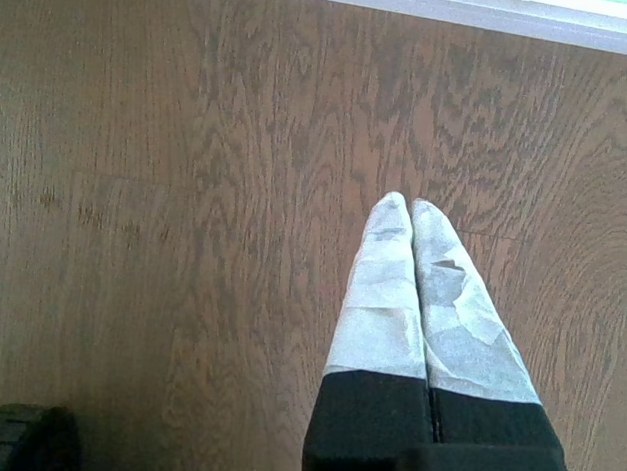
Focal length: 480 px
Estimate the camera's range to the wooden floor at column 106, row 191. 53.7 cm
More than 30 cm between the camera and pixel column 179, row 289? Write 1 for yes and 0 for no. 1
From the camera, how far is pixel column 123, row 208? 53.8 cm
